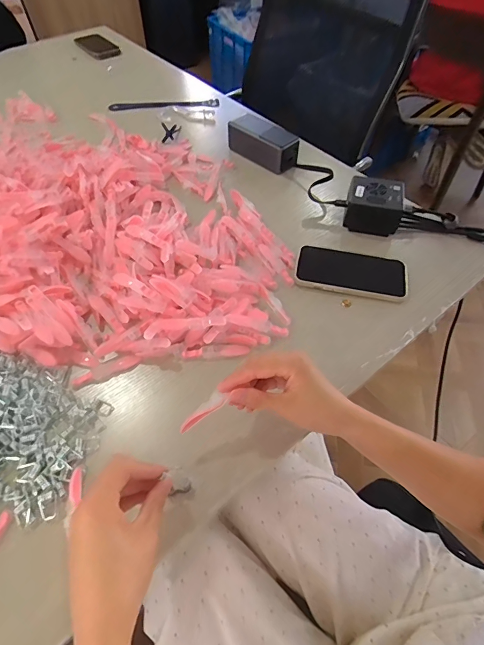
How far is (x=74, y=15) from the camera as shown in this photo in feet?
6.528

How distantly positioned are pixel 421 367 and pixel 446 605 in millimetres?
961

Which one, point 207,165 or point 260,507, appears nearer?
point 260,507

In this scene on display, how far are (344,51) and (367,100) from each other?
8.19 inches

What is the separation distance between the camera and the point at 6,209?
0.503 m

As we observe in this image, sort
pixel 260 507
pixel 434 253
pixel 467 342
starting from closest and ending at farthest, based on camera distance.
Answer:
pixel 260 507
pixel 434 253
pixel 467 342

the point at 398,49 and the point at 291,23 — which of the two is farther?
the point at 291,23

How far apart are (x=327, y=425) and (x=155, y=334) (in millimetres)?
213

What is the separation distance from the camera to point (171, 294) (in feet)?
1.508

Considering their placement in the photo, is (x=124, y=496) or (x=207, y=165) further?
(x=207, y=165)

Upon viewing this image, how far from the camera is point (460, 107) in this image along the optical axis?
133.3 centimetres

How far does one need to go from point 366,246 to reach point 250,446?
35.3cm

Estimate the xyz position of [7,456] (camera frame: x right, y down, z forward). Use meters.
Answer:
(-0.229, 0.131, 0.379)

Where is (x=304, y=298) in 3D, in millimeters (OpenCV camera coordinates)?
(81, -31, 501)

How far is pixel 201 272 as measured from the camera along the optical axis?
490mm

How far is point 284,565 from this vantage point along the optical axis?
0.430 m

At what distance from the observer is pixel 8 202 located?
50.8 cm

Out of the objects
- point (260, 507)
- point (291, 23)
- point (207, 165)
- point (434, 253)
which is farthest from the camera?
point (291, 23)

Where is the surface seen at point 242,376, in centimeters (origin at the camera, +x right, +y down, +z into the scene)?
(0.1, 4.9, 35.0)

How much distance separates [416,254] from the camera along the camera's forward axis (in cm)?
56.5

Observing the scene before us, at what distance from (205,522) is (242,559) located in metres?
0.080

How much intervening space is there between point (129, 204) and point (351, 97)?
4.508 ft

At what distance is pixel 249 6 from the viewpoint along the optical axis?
6.744 ft
